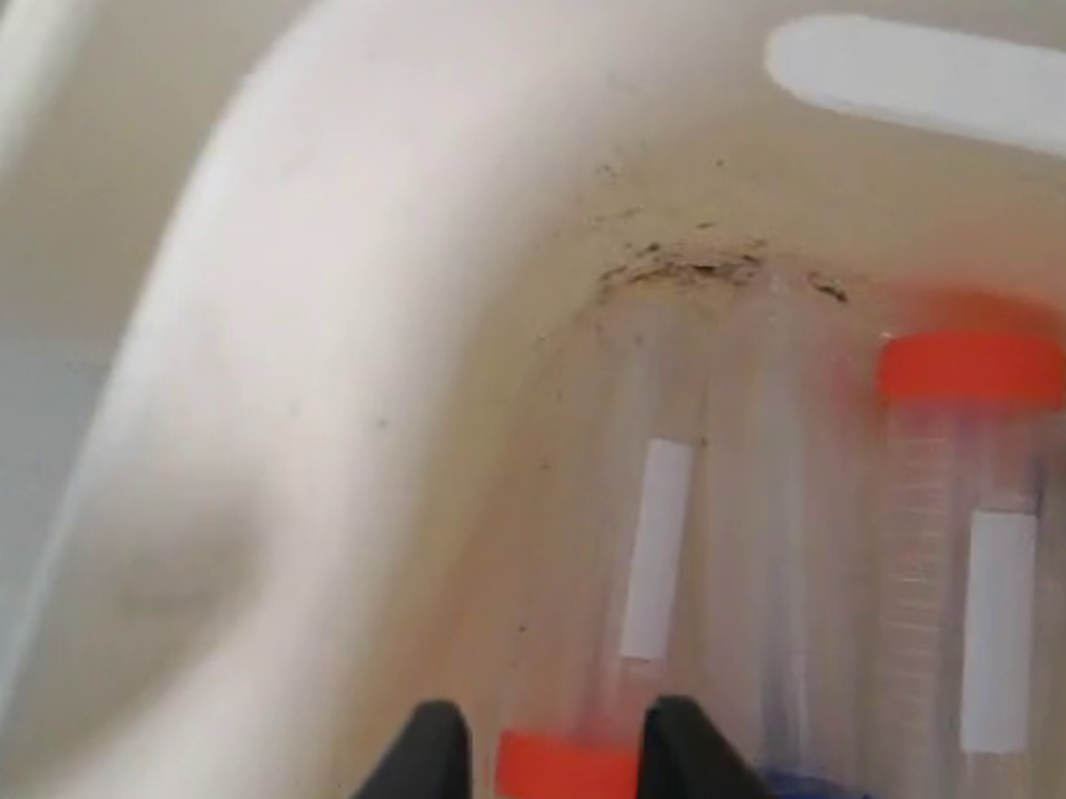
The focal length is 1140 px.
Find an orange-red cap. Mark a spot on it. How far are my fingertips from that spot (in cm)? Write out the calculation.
Where the fingertips would meet: at (554, 784), depth: about 12.0 cm
Orange-red cap: at (937, 367), depth: about 22.5 cm
Forward = object depth - fingertip depth = 22.5 - 12.0 = 10.5 cm
Right of the fingertips: about 7.5 cm
Down from the fingertips: about -5.4 cm
Total distance = sqrt(forward^2 + right^2 + down^2) = sqrt(10.5^2 + 7.5^2 + (-5.4)^2) = 14.0 cm
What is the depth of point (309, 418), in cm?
15.9
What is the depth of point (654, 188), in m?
0.197
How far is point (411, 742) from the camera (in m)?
0.104
